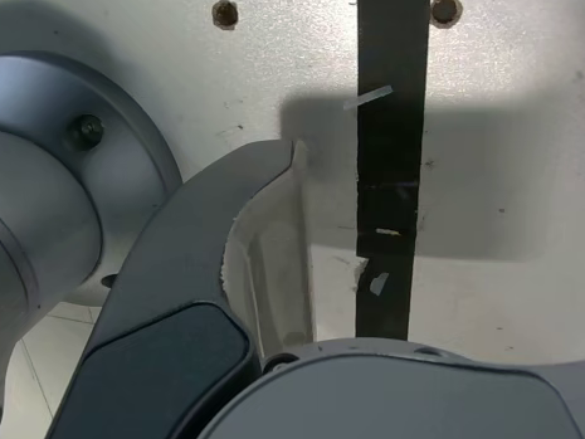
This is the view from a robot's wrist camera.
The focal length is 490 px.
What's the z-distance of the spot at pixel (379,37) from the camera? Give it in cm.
14.1
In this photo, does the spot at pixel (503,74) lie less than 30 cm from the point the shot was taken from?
Yes
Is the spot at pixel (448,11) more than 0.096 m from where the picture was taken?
Yes
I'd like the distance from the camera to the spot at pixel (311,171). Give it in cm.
16.9
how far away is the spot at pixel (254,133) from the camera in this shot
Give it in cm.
16.7
